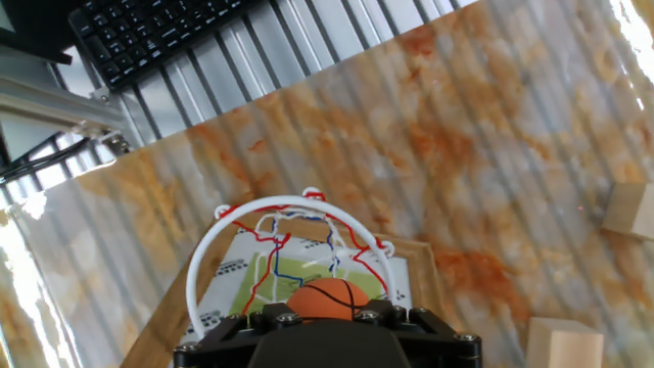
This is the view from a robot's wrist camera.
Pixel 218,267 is 10 centimeters above the table.
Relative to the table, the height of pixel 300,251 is 5 centimeters.
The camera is 57 centimeters above the table.
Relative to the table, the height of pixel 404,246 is 2 centimeters.
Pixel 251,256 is 8 centimeters above the table.
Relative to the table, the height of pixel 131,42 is 2 centimeters.
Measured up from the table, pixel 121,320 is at 0 centimeters.
